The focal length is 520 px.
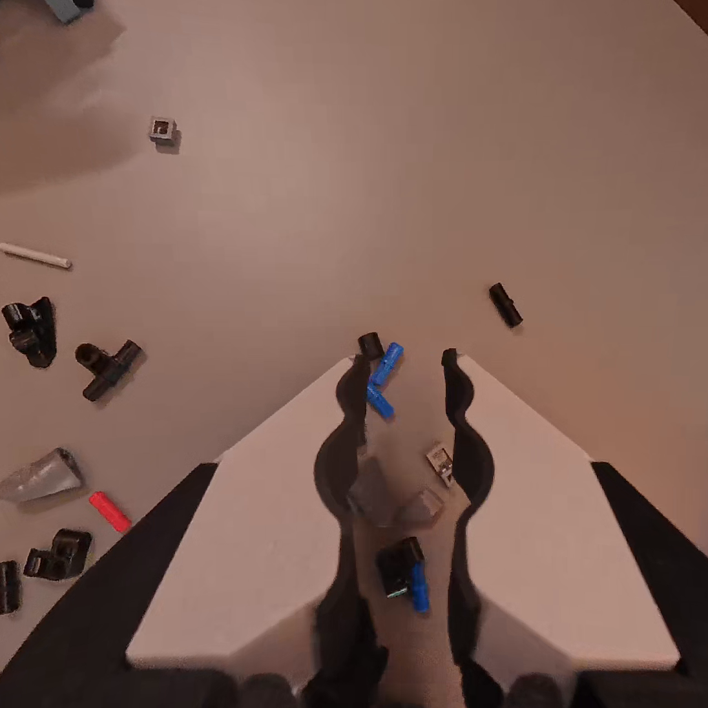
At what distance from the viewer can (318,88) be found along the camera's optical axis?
21.2 centimetres

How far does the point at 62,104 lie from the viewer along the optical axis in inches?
8.47

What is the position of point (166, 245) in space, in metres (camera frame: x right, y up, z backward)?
(-0.065, 0.037, -0.200)

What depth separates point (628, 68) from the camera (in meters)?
0.21

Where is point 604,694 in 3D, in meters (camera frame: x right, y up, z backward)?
(0.029, -0.039, -0.053)

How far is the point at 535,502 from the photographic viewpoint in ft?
0.26

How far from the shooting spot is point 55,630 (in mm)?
66

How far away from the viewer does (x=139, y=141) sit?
21.0 cm

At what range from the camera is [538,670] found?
6.0 centimetres

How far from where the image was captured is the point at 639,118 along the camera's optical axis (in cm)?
20.2

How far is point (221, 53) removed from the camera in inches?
8.55

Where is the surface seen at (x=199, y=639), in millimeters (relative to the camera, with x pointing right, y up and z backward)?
(-19, -36, -63)
